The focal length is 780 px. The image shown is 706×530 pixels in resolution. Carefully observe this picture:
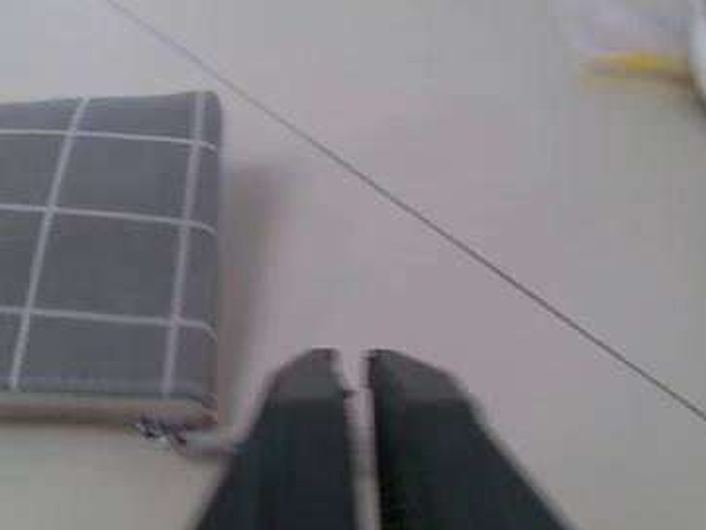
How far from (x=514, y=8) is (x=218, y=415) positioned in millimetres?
311

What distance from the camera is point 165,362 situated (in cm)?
19.5

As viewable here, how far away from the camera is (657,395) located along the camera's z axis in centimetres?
22.5

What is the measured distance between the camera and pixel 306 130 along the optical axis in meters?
0.310

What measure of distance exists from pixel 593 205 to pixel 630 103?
0.288 feet

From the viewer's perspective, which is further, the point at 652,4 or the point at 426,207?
the point at 652,4

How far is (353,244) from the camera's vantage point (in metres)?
0.258

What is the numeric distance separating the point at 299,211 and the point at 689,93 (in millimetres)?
211

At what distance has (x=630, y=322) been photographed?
247 mm

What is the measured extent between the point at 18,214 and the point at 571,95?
0.249 metres

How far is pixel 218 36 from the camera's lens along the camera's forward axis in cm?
36.9

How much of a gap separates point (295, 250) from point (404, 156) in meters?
0.076

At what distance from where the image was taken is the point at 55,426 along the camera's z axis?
0.601 ft

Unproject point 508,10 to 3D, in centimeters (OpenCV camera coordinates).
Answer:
(7.9, -13.1, 42.3)

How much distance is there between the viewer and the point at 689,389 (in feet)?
0.747

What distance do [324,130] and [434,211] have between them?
0.062 meters

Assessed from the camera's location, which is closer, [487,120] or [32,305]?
[32,305]

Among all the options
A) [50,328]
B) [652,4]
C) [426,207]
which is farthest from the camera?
[652,4]

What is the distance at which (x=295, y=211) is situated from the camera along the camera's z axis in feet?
0.879

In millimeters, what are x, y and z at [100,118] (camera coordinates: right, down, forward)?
(-81, -47, 247)

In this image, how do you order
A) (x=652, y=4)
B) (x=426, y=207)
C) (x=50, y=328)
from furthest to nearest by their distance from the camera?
(x=652, y=4) → (x=426, y=207) → (x=50, y=328)

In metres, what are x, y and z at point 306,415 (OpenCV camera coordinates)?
(-0.005, 0.015, 0.076)

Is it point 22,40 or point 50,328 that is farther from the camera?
point 22,40
